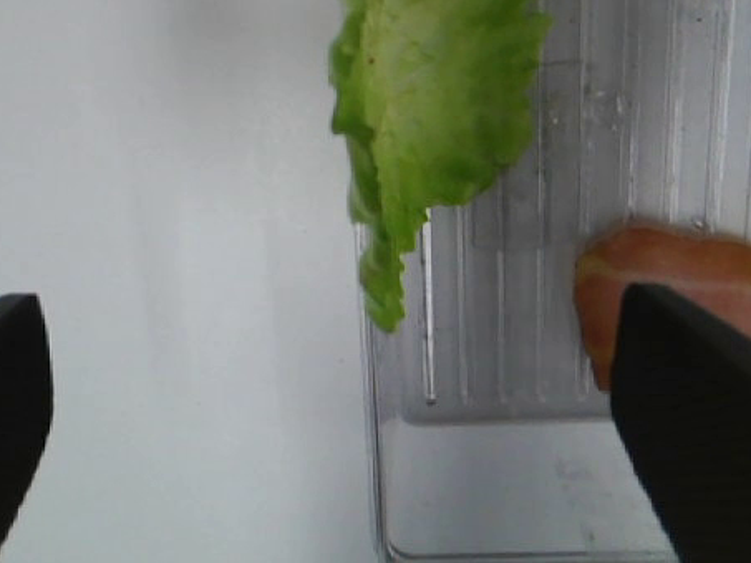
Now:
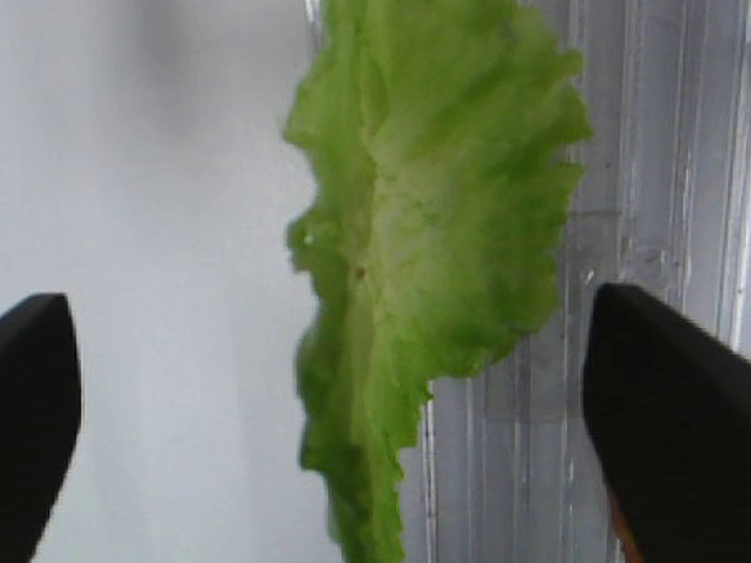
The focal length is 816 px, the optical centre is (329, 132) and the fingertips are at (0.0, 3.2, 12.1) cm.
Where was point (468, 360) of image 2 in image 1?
[457, 190]
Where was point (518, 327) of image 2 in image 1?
[498, 160]
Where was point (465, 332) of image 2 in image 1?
[454, 164]
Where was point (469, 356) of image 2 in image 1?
[459, 187]
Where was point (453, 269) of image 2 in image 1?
[444, 105]
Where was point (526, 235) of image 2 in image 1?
[504, 77]
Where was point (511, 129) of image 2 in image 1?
out of view
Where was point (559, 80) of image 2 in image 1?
out of view
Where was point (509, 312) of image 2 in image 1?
[491, 146]
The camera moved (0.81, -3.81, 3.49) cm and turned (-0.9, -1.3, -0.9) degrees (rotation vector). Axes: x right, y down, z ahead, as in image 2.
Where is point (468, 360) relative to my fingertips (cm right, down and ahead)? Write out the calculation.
In image 1: (457, 190)
Lens distortion: small
Corrected for the turn = (457, 190) rotated by (0.9, 1.3, 0.9) degrees = (475, 179)
Disparity in y = 179 - 360 = -181 px
Pixels from centre = 179 - 132 = 47 px
Depth = (focal length * move down - pixels from centre * move ahead) / disparity = (816 * (-3.81) - 47 * 3.49) / (-181) = (-3108.96 - 164.03) / (-181) = -3272.99 / (-181) = 18.1 cm
Right of the camera = (x - centre x) * depth / focal length = (468 - 329) * 18.1 / 816 = 3.1 cm
Down from the camera = (y - centre y) * depth / focal length = (360 - 132) * 18.1 / 816 = 5.1 cm
From the fingertips = (right, down, depth) - fingertips = (3.1, 5.1, 18.1) - (0.0, 3.2, 12.1) = (3.1, 1.9, 6.0) cm
Would closing now pinch that exact spot? no
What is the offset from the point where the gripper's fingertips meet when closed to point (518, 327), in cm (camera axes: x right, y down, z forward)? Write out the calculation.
In image 1: (498, 160)
Lens distortion: small
Corrected for the turn = (498, 160) rotated by (0.9, 1.3, 0.9) degrees = (517, 150)
Disparity in y = 150 - 327 = -177 px
Pixels from centre = 150 - 132 = 18 px
Depth = (focal length * move down - pixels from centre * move ahead) / disparity = (816 * (-3.81) - 18 * 3.49) / (-177) = (-3108.96 - 62.82) / (-177) = -3171.78 / (-177) = 17.9 cm
Right of the camera = (x - centre x) * depth / focal length = (518 - 329) * 17.9 / 816 = 4.1 cm
Down from the camera = (y - centre y) * depth / focal length = (327 - 132) * 17.9 / 816 = 4.3 cm
From the fingertips = (right, down, depth) - fingertips = (4.1, 4.3, 17.9) - (0.0, 3.2, 12.1) = (4.1, 1.1, 5.8) cm
Would closing now pinch that exact spot? no
